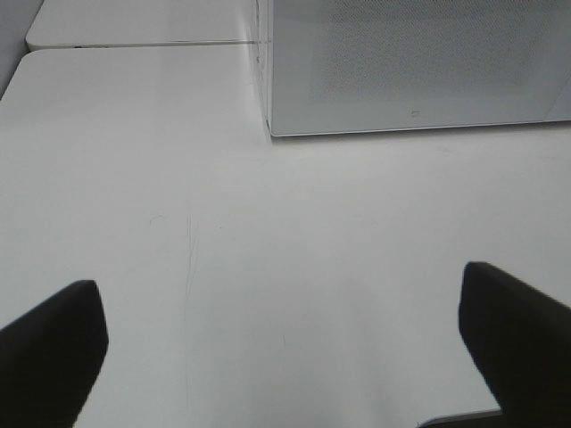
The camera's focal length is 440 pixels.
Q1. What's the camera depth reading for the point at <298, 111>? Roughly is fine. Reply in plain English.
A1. Looks like 0.51 meters.

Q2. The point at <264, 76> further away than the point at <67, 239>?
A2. Yes.

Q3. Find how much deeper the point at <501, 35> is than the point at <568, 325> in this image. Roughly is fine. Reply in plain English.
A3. My estimate is 0.39 meters.

